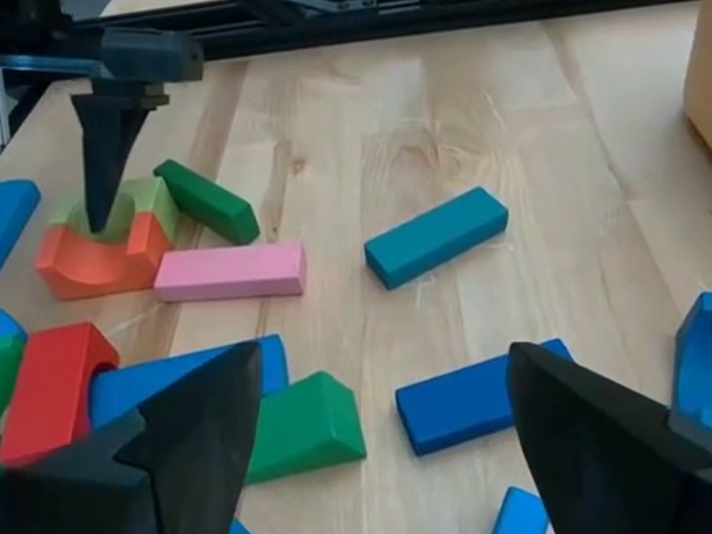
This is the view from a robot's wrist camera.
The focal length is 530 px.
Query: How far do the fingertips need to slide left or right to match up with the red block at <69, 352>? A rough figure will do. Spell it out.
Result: Left one hundred twenty-seven millimetres
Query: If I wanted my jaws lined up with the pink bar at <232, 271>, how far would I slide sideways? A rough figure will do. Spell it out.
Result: Left sixty-three millimetres
